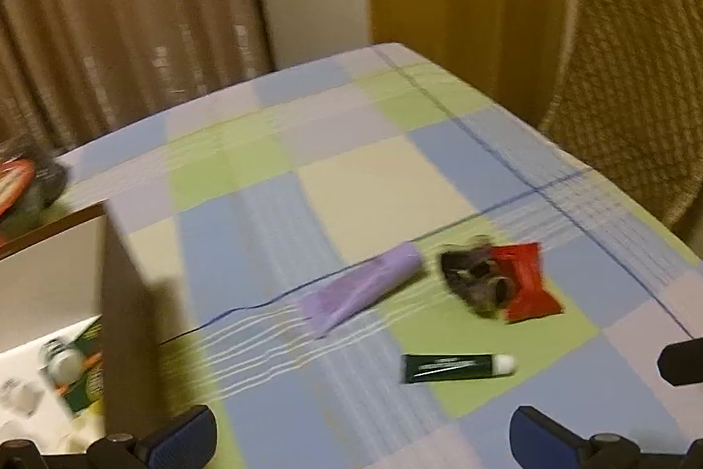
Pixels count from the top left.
Q: To line the white cap at (503, 365) up horizontally with the purple tube in the image, which way should it not slide, left or right?
A: right
Q: For a loop over y counting up from 0 in top-left-origin pixel coordinates, which is reached first, the white cap at (503, 365) or the purple tube?
A: the purple tube
Q: In the camera image, is it false that the purple tube isn't on the white cap at (503, 365)'s right?
A: no
